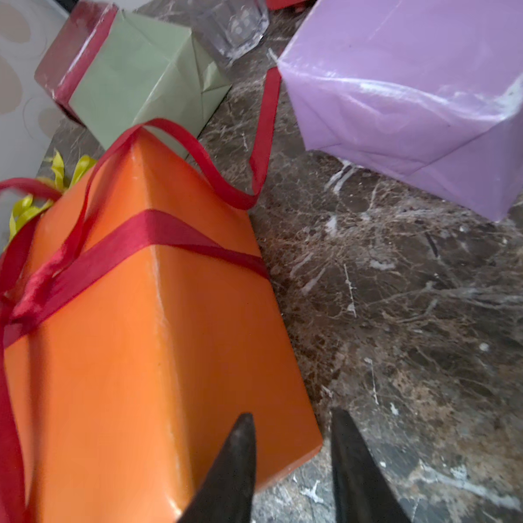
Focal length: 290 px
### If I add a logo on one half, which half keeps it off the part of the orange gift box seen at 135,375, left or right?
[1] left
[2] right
2

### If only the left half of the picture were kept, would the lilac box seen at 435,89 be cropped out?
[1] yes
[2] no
1

